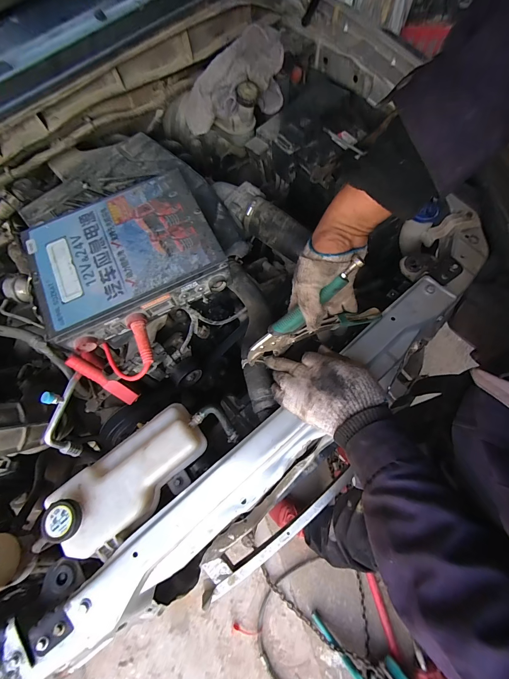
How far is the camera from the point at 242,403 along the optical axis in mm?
524

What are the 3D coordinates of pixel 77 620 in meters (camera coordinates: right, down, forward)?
(-0.219, 0.348, 0.367)

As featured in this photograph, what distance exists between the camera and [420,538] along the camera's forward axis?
0.899ft

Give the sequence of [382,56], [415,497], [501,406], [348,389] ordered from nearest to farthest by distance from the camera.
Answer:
[501,406], [415,497], [348,389], [382,56]

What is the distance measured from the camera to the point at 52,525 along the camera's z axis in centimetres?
38.6

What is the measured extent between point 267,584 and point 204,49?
1630 mm

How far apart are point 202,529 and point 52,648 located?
21.8cm

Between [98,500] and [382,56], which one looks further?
[382,56]

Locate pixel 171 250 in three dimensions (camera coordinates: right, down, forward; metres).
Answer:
(-0.131, -0.140, 0.469)

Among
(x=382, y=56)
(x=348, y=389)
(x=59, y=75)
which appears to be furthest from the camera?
(x=382, y=56)

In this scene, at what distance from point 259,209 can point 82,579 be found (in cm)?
66.5

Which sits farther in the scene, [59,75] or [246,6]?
[246,6]

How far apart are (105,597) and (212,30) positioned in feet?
3.529

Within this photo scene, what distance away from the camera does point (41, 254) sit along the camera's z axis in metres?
0.483

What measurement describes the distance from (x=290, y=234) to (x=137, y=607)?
0.630m

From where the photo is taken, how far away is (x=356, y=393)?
378 mm

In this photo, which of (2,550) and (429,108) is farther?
(2,550)

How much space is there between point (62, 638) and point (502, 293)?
2.732 feet

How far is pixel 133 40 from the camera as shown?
0.587 metres

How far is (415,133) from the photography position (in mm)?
268

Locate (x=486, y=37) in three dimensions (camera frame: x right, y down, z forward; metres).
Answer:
(0.179, -0.232, 0.228)

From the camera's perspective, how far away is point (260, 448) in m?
0.419

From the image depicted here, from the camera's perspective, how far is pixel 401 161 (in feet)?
0.959
